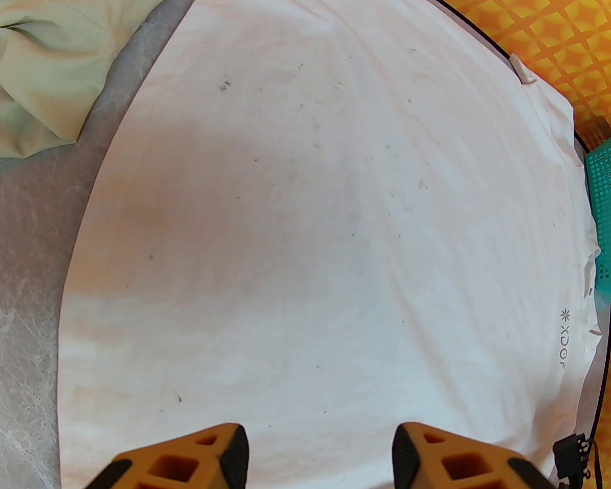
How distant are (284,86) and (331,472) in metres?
0.263

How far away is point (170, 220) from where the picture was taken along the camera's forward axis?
0.172 meters

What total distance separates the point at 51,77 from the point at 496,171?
15.08 inches

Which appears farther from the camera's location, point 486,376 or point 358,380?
point 486,376

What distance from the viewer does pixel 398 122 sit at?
0.836 ft

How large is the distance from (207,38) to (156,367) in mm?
207

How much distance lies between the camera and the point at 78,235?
149 millimetres

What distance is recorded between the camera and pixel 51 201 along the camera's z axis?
0.467 feet

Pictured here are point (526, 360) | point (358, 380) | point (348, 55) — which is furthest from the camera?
point (526, 360)

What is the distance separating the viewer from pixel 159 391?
0.157m

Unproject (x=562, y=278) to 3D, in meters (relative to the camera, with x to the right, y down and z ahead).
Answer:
(0.357, 0.042, 0.372)

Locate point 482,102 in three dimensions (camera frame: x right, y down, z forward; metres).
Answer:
(0.199, -0.164, 0.324)

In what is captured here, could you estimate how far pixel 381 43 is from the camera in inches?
10.41

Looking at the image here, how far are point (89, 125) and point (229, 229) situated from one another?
0.106m

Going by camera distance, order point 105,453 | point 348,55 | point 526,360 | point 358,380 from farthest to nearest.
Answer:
point 526,360
point 348,55
point 358,380
point 105,453

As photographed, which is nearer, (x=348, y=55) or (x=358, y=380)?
(x=358, y=380)

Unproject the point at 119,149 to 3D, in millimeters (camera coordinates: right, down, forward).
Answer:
(-103, -53, 163)

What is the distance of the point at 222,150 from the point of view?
19.0 centimetres

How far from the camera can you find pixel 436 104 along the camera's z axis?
0.927 feet

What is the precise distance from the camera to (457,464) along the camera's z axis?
0.210 feet

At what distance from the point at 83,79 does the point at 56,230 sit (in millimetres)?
84

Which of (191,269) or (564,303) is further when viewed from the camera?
(564,303)

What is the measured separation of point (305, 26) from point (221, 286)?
8.12 inches
